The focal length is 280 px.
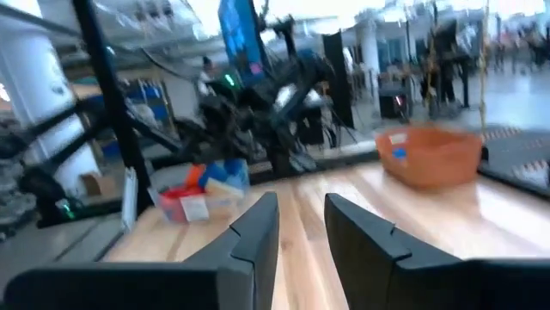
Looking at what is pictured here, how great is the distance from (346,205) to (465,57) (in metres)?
5.248

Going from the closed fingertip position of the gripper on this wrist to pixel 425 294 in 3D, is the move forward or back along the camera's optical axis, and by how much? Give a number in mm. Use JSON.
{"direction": "back", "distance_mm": 63}

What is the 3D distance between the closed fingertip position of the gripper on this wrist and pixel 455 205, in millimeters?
449

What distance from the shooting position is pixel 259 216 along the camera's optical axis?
0.271ft

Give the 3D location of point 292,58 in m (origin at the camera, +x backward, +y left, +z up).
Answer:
(-0.736, -0.034, 0.257)

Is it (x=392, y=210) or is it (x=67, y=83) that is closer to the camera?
(x=392, y=210)

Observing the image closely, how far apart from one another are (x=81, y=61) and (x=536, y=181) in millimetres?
5636

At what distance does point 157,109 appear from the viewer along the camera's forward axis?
4756mm

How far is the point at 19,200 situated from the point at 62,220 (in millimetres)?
3518

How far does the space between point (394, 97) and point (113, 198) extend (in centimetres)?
478.9

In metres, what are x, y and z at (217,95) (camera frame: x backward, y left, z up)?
(-0.555, 0.123, 0.122)

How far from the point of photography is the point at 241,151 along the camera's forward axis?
58.6cm

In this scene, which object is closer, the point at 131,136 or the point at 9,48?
the point at 131,136

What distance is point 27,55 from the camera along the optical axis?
3682 mm

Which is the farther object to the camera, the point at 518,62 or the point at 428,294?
the point at 518,62

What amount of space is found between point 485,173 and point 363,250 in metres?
0.583

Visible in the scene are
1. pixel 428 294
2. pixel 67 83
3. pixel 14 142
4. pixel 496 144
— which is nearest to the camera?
pixel 428 294

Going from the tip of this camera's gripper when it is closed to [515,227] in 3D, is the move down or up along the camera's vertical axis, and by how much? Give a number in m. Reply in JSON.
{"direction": "down", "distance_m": 0.077}

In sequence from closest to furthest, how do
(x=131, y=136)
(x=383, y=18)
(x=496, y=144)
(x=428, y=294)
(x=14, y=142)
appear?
(x=428, y=294) → (x=131, y=136) → (x=14, y=142) → (x=496, y=144) → (x=383, y=18)

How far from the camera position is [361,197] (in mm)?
547

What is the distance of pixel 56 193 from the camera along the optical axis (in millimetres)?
705

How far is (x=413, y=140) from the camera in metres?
0.685

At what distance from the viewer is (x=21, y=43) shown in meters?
3.623

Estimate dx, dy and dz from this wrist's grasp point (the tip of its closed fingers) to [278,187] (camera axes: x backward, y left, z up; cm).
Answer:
(-57.7, 1.2, -5.6)

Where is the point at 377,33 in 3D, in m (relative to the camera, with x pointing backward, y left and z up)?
(-4.766, -1.680, 2.114)

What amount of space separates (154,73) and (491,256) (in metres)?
5.357

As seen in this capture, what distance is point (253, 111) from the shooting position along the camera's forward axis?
2.158ft
